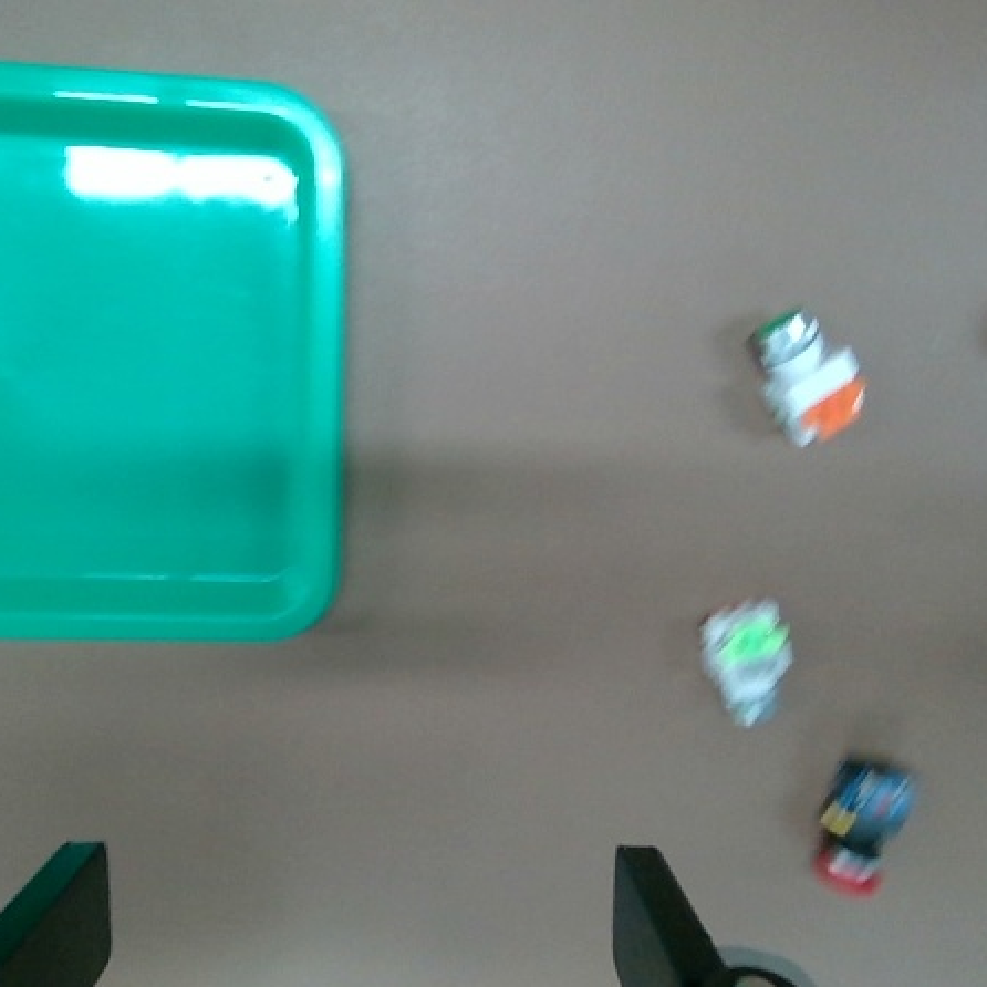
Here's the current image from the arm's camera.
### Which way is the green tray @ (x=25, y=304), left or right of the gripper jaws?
From the hand's current position, the green tray @ (x=25, y=304) is to the left.

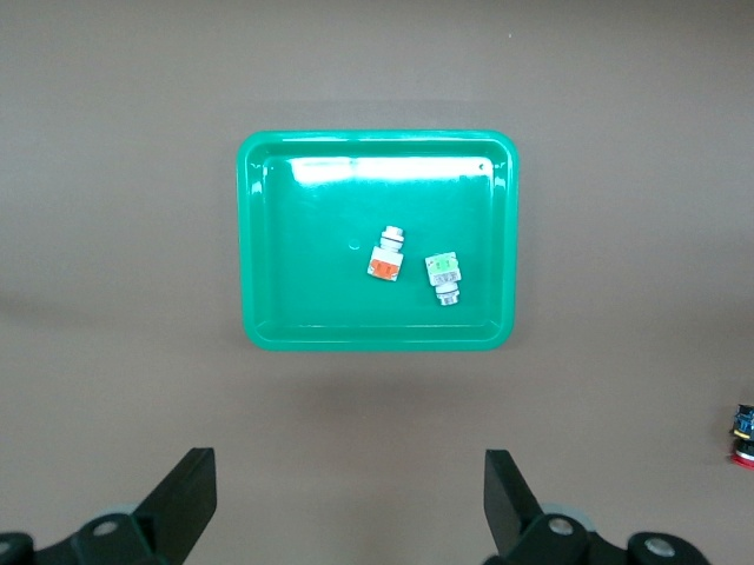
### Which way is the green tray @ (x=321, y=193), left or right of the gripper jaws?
From the hand's current position, the green tray @ (x=321, y=193) is to the left.

